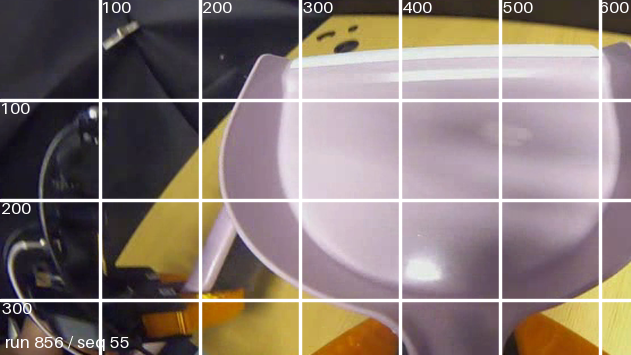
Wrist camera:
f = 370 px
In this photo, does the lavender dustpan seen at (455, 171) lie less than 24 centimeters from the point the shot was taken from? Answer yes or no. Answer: yes
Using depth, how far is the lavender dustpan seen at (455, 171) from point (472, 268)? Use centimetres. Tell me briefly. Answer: Approximately 4.8 centimeters.
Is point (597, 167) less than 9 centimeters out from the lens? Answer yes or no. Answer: no
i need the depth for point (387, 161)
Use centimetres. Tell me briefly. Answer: Close to 16.3 centimeters.
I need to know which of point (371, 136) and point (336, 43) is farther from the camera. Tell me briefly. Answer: I think point (336, 43).
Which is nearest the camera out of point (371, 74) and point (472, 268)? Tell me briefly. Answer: Point (472, 268) is closer to the camera.
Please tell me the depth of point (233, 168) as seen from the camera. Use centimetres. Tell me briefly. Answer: It's 16.1 centimeters away.
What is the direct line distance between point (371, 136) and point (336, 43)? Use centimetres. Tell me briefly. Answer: Somewhere around 47.5 centimeters.
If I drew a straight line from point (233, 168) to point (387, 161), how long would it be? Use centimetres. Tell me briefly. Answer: roughly 7.1 centimeters
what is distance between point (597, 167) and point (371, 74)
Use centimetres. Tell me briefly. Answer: Estimated: 12.1 centimeters.
